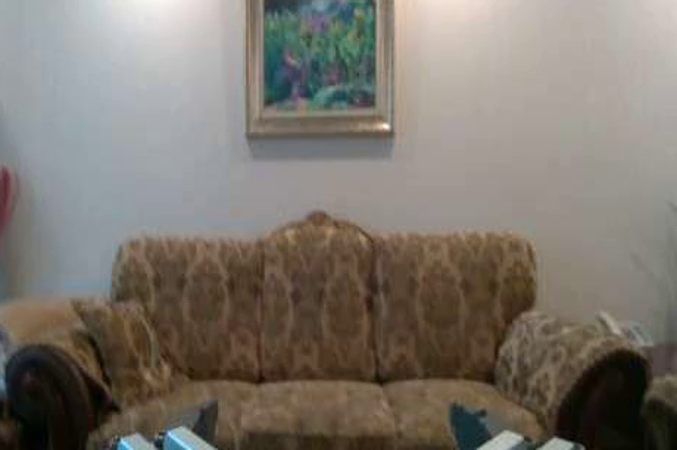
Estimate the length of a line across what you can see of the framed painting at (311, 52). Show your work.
Real span ≈ 76.6 cm
Edges: (248, 53), (392, 52)
Span in pixels = √((392 - 248)² + (53 - 52)²) = 144 px
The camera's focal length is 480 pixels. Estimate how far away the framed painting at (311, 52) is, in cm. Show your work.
Depth = focal length × real span / span in pixels = 480 × 76.6 / 144 = 255.3 cm
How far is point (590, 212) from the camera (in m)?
2.50
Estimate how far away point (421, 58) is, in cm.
253.1
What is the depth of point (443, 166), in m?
2.54
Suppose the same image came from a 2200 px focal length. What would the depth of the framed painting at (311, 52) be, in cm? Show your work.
Depth = focal length × real span / span in pixels = 2200 × 76.6 / 144 = 1170.3 cm
